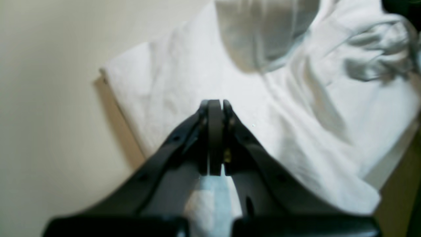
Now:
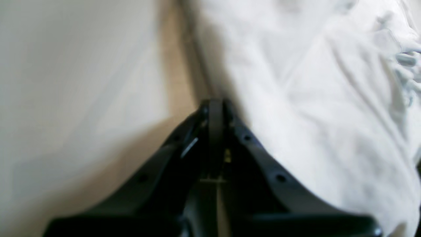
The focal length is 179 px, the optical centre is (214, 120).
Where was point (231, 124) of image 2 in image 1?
on the gripper
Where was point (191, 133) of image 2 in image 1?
on the gripper
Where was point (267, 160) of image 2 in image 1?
on the gripper
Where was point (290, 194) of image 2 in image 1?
on the gripper
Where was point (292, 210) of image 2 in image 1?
on the gripper
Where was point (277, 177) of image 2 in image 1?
on the gripper
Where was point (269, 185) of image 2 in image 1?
on the gripper
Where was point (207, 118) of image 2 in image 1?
on the gripper
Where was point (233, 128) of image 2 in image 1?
on the gripper
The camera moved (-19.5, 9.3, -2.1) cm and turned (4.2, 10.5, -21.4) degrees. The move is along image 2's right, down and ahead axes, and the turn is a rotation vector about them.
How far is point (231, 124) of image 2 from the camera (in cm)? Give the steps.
Same point in image 1: it moves with the camera, so can't triangulate
Depth by eye ≈ 9.8 cm
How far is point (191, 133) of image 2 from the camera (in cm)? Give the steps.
Same point in image 1: it moves with the camera, so can't triangulate
Depth by eye ≈ 9.2 cm
